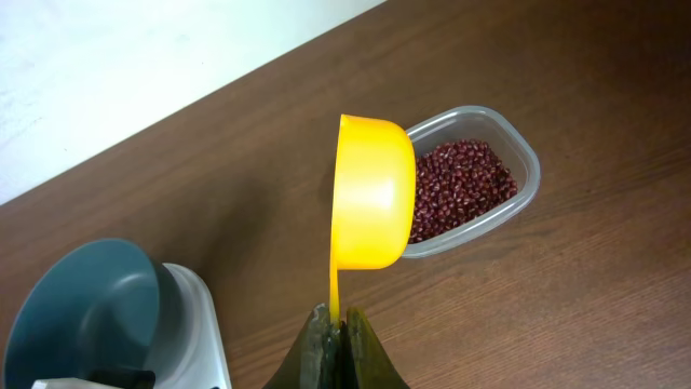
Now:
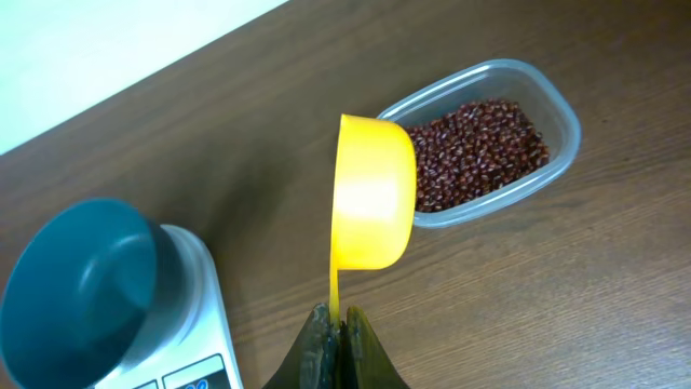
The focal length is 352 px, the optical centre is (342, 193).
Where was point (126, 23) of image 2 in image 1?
[134, 79]
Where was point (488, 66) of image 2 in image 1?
[458, 112]
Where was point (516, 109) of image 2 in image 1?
[486, 148]
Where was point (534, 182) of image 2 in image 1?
[505, 211]
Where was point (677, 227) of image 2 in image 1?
[636, 250]
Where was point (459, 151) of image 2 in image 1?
[436, 187]
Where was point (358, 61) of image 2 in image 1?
[345, 108]
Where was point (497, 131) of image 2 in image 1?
[469, 168]
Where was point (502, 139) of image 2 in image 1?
[475, 176]
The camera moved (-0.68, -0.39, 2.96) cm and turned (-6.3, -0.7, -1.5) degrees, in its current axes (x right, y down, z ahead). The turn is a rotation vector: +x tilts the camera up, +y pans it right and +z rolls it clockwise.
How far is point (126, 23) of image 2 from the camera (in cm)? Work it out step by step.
Same point in image 1: (134, 79)
Lens distortion: small
Corrected for the turn = (134, 79) rotated by (6.3, 0.7, 1.5) degrees = (134, 30)
Parallax in x = 134 - 126 = 8 px, too small to triangulate
Estimated depth ≈ 45.9 cm
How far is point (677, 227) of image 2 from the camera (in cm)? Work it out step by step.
Same point in image 1: (636, 250)
Lens distortion: small
Corrected for the turn = (636, 250) rotated by (6.3, 0.7, 1.5) degrees = (638, 219)
Parallax in x = 638 - 677 = -39 px
Pixels from centre = 638 - 342 = 296 px
Depth = (focal length * move right - pixels from centre * move ahead) / parallax = (352 * (-0.68) - 296 * 2.96) / (-39) = (-239.36 - 876.16) / (-39) = -1115.52 / (-39) = 28.6 cm
